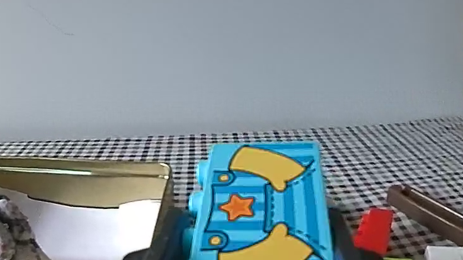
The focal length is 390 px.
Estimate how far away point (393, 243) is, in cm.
28.4
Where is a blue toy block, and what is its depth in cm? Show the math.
Position in the image: (263, 245)
Edges: (184, 243), (332, 243)
Size in the image = 332 − 184 = 148 px
Physical size ≈ 4.1 cm
Depth = focal length × physical size / size in the image = 390 × 4.1 / 148 = 10.8 cm
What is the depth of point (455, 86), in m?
0.584
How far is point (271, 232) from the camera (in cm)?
10.2
